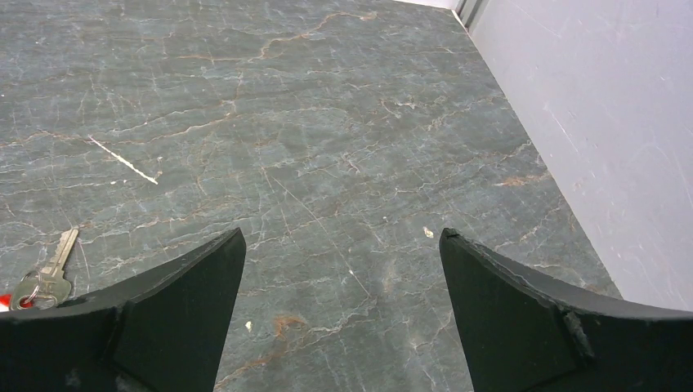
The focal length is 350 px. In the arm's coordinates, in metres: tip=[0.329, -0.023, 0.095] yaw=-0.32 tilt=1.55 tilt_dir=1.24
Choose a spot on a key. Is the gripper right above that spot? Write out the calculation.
Key: pixel (46, 286)
Going straight down, the gripper lands at: (313, 310)
Error right in the image ~ -0.148 m
Error up in the image ~ 0.002 m
Image right, in the arm's axes = (cos(yaw), sin(yaw)) = (cos(-0.32), sin(-0.32)) = (0.949, -0.315)
Image up, in the arm's axes = (-sin(yaw), cos(yaw)) = (0.315, 0.949)
Move = error right * image right + error up * image up = -0.148 * (0.949, -0.315) + 0.002 * (0.315, 0.949) = (-0.140, 0.049) m
New position = tip + move = (0.329, -0.023) + (-0.140, 0.049) = (0.189, 0.026) m
Length of the move = sqrt((-0.140)**2 + 0.049**2) = 0.148 m
Lined up (within 0.02 m)? 0.148 >= 0.02, so no
